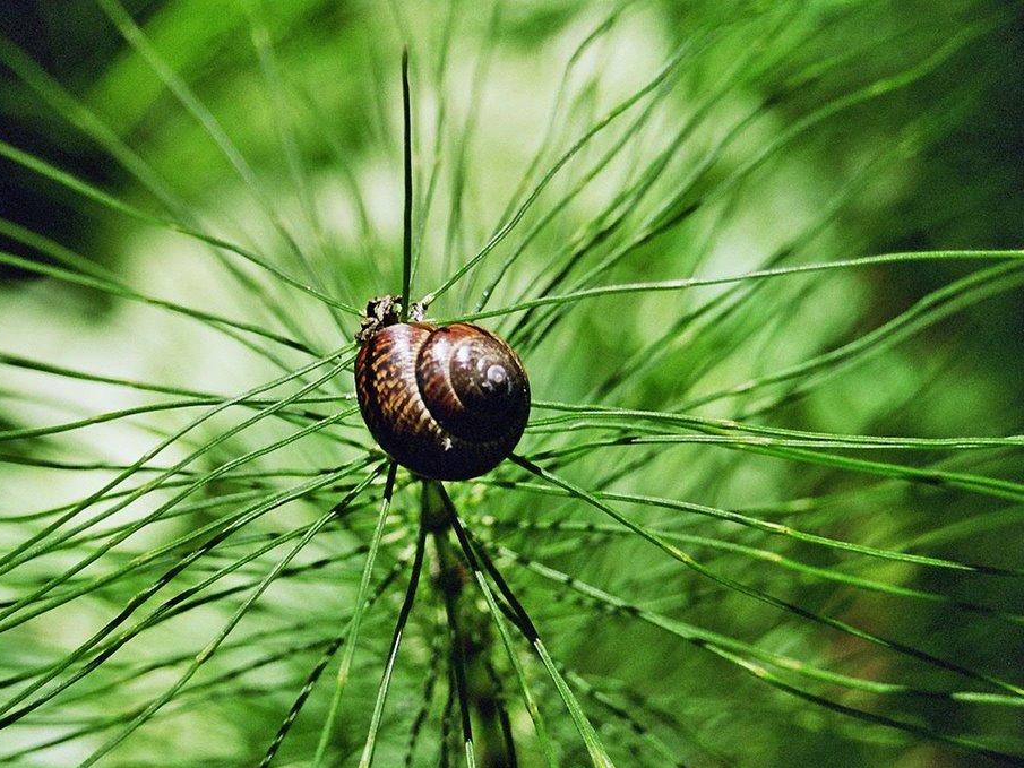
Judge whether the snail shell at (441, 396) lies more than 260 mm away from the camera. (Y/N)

N

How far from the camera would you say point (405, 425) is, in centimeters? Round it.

15 cm

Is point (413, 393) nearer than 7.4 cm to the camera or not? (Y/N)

N

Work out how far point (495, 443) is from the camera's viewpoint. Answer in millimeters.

154 mm

